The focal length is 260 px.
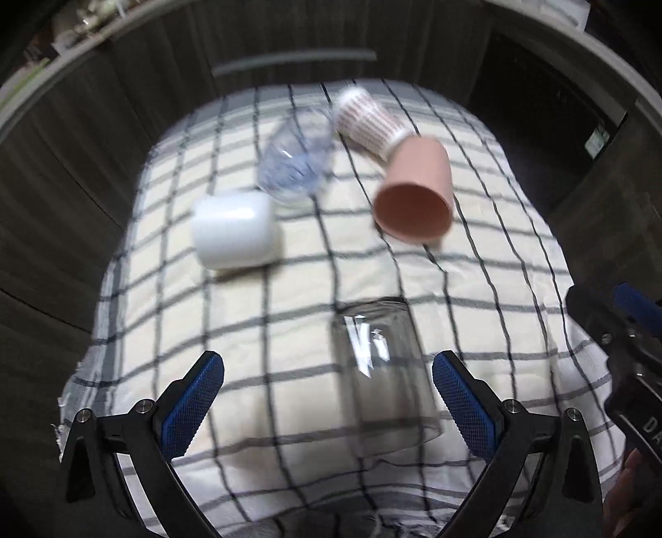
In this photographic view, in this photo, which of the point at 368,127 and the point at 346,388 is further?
the point at 368,127

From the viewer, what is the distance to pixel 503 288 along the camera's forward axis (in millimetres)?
220

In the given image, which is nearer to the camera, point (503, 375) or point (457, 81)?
point (503, 375)

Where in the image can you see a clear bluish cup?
(296, 166)

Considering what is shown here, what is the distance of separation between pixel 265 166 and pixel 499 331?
0.27 metres

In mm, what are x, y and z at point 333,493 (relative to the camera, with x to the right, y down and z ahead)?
(4, 183, 162)

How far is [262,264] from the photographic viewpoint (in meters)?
0.21

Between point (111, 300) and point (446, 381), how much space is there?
0.33 m

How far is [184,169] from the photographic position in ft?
0.96

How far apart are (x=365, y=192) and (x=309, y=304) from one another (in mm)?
140

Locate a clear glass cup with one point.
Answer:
(383,368)

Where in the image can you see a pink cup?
(414, 195)

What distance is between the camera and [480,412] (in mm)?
64

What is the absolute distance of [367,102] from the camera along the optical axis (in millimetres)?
247

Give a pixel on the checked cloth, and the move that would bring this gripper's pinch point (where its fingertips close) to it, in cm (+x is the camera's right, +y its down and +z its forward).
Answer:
[290, 298], offset (-3.3, -1.9, 8.9)

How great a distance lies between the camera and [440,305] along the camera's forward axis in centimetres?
21.5

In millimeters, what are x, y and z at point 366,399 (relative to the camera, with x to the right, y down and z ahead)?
(30, 93, 182)

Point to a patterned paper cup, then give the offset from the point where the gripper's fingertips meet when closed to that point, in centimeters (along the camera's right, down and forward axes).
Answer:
[368, 122], offset (4.7, -21.7, 12.0)

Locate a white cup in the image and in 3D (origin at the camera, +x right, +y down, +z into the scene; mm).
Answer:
[234, 230], at (-71, -38, 180)

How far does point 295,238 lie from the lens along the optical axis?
0.24m

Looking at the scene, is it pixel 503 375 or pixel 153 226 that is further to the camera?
pixel 153 226

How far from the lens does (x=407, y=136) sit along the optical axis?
242 mm
